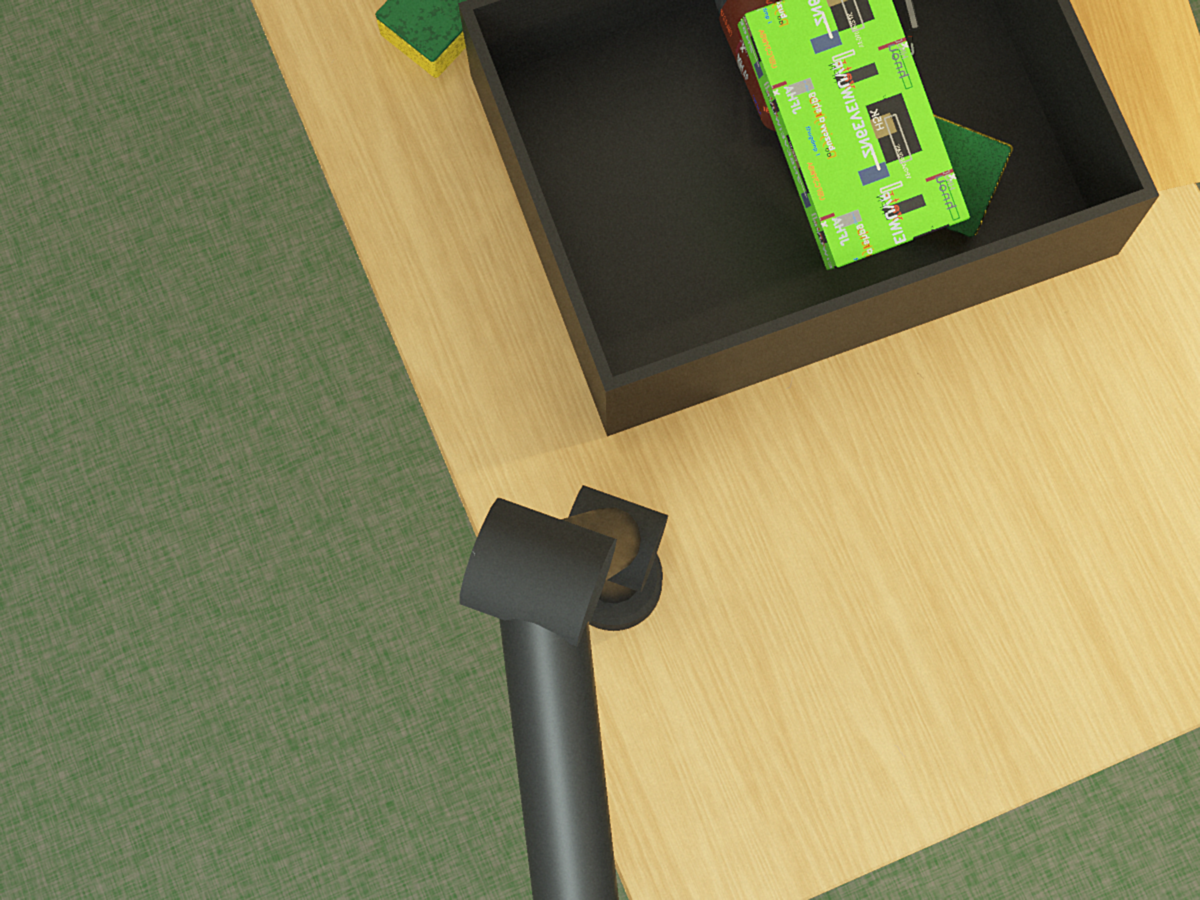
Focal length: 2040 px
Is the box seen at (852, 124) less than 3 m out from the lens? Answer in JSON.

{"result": true}

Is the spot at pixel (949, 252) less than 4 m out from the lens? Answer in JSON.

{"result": true}

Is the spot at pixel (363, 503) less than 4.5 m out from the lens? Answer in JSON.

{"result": true}

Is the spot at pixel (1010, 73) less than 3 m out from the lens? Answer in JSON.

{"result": true}

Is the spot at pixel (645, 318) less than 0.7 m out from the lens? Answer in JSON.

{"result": false}

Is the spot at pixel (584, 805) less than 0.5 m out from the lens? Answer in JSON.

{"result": false}

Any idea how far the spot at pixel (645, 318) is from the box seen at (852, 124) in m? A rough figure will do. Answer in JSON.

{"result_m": 0.2}

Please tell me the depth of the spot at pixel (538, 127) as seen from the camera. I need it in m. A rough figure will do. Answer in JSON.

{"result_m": 1.5}

